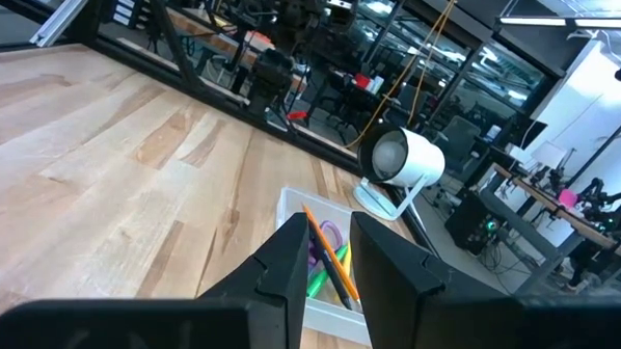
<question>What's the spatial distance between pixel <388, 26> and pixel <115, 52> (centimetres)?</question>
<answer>436.1 centimetres.</answer>
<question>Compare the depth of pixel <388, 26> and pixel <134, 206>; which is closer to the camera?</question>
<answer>Pixel <134, 206>.</answer>
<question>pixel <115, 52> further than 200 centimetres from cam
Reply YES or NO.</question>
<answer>NO.</answer>
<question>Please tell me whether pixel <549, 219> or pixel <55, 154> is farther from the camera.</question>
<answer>Pixel <549, 219>.</answer>
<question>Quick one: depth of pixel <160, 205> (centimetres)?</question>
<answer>36.8 centimetres.</answer>
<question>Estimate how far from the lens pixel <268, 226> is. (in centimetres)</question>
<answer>44.0 centimetres.</answer>
